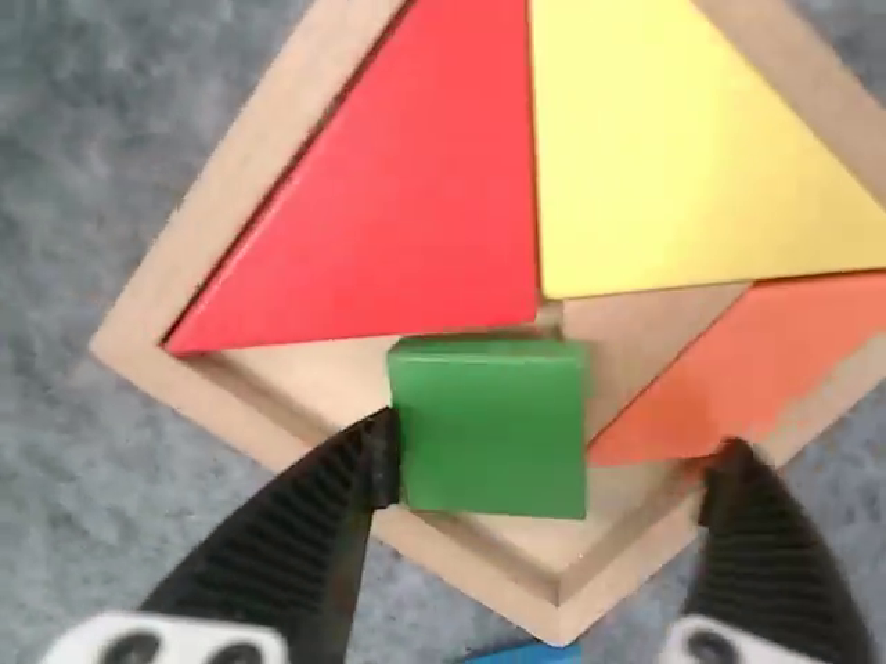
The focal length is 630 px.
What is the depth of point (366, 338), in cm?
13.8
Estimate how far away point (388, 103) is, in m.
0.112
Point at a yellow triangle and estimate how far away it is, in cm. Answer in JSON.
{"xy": [679, 154], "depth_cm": 11.3}
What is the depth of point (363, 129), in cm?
11.4
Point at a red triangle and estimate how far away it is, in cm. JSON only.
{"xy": [403, 208], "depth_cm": 11.9}
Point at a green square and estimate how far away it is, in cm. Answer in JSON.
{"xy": [487, 428], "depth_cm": 13.0}
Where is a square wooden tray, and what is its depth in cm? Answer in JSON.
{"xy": [209, 228], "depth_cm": 12.3}
